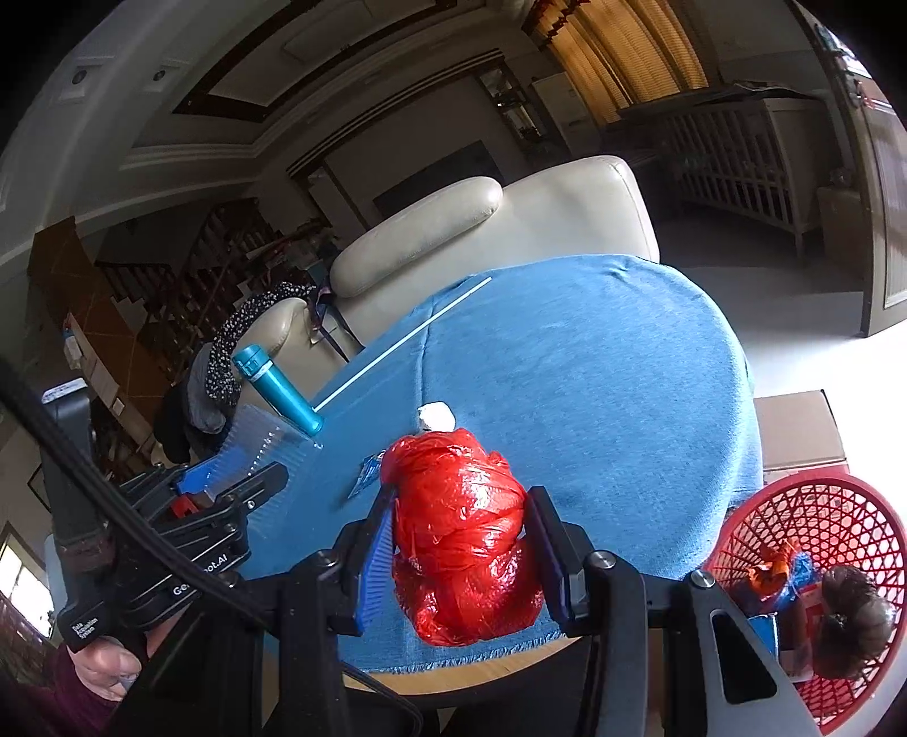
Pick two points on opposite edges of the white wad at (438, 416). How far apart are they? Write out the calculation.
Physical size ≈ 4.4 cm
Endpoints: (418, 418), (454, 415)
Size in the image = √((454 - 418)² + (418 - 415)²) = 36 px
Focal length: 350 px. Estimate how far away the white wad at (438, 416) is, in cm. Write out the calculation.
Depth = focal length × physical size / size in the image = 350 × 4.4 / 36 = 42.8 cm
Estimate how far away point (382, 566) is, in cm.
8.8
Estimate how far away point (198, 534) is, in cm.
11.2
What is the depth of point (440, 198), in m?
0.74
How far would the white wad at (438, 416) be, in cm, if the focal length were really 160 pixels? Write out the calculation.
Depth = focal length × physical size / size in the image = 160 × 4.4 / 36 = 19.6 cm
